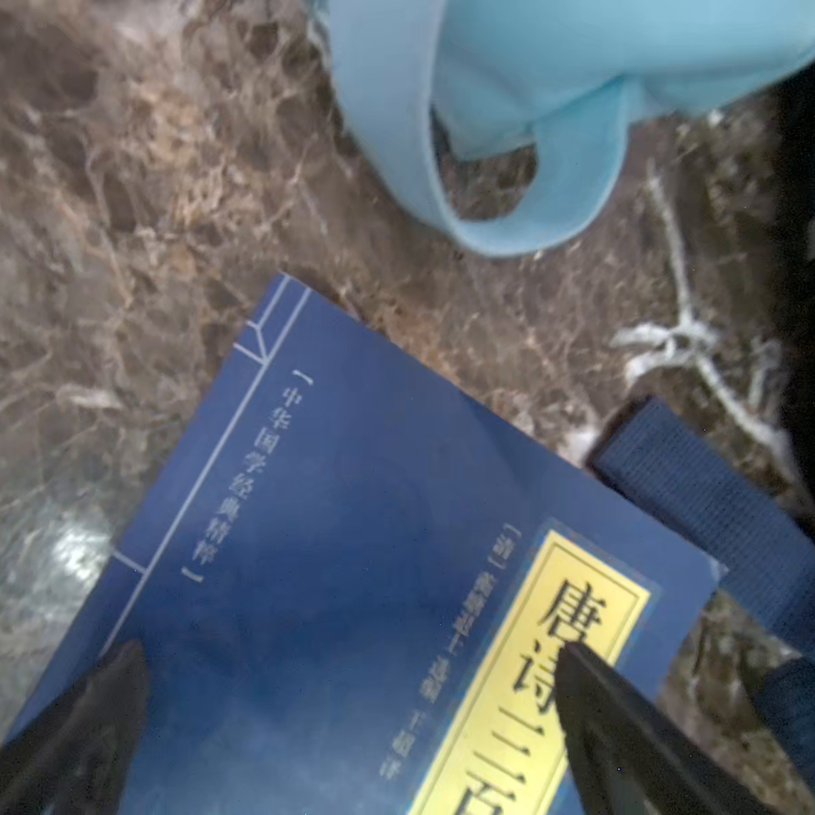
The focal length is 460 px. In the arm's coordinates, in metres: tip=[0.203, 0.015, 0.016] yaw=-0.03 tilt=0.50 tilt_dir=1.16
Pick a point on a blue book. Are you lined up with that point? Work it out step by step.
Blue book: pixel (331, 528)
Going straight down, the gripper lands at: (333, 646)
Offset right in the image: about -0.001 m
Offset up in the image: about 0.024 m
Image right, in the arm's axes = (cos(yaw), sin(yaw)) = (cos(-0.03), sin(-0.03)) = (1.000, -0.030)
Image up, in the arm's axes = (-sin(yaw), cos(yaw)) = (0.030, 1.000)
Move = offset right * image right + offset up * image up = -0.001 * (1.000, -0.030) + 0.024 * (0.030, 1.000) = (0.000, 0.024) m
Target = tip + move = (0.203, 0.015) + (0.000, 0.024) = (0.203, 0.039) m
Distance to move = sqrt(0.000^2 + 0.024^2) = 0.024 m
Lined up (within 0.02 m)? 0.024 >= 0.02, so no
